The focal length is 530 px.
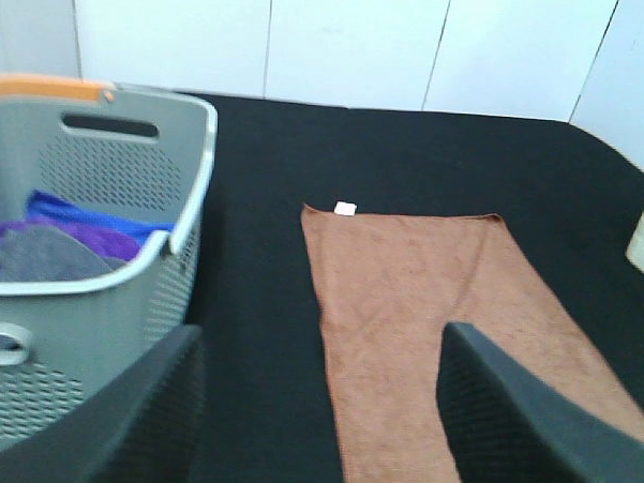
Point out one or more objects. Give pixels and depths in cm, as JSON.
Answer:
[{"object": "towel", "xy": [429, 311], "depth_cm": 63.8}]

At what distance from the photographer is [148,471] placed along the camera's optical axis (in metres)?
0.086

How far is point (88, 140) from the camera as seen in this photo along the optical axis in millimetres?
640

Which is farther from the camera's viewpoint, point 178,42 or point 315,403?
point 178,42

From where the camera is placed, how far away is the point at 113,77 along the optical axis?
108.6 centimetres

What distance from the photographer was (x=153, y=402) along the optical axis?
3.47 inches

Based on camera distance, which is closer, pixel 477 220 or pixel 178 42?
pixel 477 220

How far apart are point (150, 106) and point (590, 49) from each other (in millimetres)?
1005

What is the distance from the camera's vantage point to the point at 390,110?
3.891 feet

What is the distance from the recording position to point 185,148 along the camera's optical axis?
2.134 ft

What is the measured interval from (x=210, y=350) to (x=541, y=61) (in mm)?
1014

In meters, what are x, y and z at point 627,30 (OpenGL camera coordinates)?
(0.630, 0.436, -1.088)

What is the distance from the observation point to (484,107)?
122.7cm

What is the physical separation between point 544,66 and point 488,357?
125.0 cm

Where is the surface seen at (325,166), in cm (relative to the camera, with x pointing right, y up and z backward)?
(0.6, 13.0, -91.3)

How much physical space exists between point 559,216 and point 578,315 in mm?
256

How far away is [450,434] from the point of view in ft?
0.374

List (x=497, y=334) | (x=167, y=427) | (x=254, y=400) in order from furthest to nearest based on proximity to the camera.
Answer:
(x=497, y=334), (x=254, y=400), (x=167, y=427)
